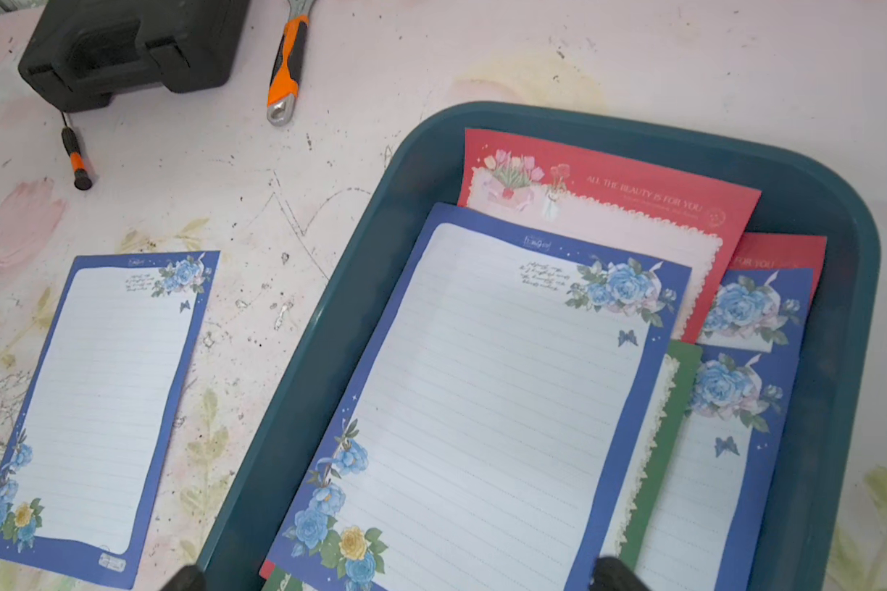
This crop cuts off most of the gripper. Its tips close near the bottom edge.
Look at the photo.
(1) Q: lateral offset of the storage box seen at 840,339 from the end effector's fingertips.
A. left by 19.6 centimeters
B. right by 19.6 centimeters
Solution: B. right by 19.6 centimeters
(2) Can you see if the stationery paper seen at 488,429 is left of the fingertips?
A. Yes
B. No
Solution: B. No
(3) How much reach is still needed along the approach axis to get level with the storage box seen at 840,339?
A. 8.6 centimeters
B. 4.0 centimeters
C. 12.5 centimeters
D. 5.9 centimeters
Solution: C. 12.5 centimeters
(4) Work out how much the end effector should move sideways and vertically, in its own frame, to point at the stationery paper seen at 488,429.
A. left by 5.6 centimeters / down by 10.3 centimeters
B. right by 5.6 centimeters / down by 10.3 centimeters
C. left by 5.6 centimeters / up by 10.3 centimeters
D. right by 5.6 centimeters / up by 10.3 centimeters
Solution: B. right by 5.6 centimeters / down by 10.3 centimeters
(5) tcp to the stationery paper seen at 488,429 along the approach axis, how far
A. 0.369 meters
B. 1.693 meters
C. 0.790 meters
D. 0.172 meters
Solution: D. 0.172 meters
